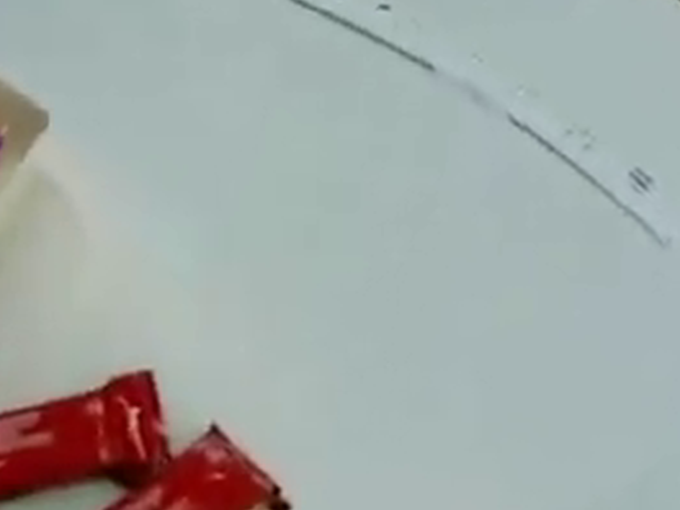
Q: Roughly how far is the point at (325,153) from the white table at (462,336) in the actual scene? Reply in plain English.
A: The white table at (462,336) lies at a distance from the point at (325,153) of about 10.9 centimetres.
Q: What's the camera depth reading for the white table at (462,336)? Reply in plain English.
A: Measured from the camera, the white table at (462,336) is 20.6 centimetres away.
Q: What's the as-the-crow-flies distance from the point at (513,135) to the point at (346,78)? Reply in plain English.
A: From the point at (513,135) to the point at (346,78) it is 9.7 centimetres.
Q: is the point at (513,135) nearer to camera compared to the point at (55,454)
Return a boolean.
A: False
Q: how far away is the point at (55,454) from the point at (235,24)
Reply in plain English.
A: Going straight from the point at (235,24) to the point at (55,454) covers 28.6 centimetres.
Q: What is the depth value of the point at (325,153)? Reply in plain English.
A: The point at (325,153) appears at a camera distance of 25.9 centimetres.
